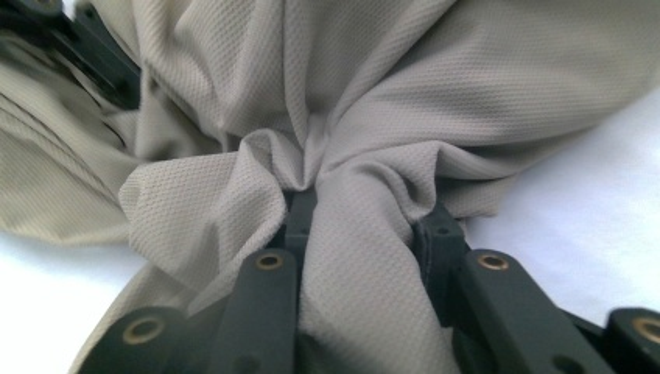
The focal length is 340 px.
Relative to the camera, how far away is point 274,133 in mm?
97

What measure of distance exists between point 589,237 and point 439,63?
8.1cm

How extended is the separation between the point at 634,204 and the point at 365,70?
0.106m

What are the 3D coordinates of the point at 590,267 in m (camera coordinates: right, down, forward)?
(0.083, 0.026, 0.107)

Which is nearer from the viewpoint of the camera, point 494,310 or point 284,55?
point 494,310

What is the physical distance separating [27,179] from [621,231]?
0.192 m

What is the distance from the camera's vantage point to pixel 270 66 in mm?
83

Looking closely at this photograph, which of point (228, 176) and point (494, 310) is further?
point (228, 176)

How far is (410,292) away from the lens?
0.064 metres

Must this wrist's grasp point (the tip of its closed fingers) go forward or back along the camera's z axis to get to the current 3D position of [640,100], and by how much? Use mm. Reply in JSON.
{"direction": "forward", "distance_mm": 21}

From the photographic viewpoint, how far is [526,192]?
0.113 meters

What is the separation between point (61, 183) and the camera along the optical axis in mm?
106

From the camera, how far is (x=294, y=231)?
7.8 cm

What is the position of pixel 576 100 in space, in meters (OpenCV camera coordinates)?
(0.063, -0.022, 0.085)

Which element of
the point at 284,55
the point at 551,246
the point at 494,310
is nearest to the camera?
the point at 494,310

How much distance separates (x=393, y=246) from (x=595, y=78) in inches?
2.75

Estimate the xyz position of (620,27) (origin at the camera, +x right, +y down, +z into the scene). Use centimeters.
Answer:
(7.2, -4.0, 8.4)

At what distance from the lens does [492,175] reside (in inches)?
3.72

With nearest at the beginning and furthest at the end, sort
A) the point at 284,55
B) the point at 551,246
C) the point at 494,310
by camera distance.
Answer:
the point at 494,310 → the point at 284,55 → the point at 551,246

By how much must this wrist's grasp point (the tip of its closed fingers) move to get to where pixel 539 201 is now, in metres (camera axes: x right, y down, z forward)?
(0.065, -0.001, 0.006)

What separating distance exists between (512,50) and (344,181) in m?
0.051

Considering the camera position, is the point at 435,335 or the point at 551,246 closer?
the point at 435,335

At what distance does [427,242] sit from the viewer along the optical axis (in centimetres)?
7.7

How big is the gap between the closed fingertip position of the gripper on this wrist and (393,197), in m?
0.030

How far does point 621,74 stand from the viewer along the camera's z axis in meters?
0.088

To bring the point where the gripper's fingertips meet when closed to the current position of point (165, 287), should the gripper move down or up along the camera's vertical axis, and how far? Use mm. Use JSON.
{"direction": "down", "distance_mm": 20}

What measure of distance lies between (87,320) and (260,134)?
85 millimetres
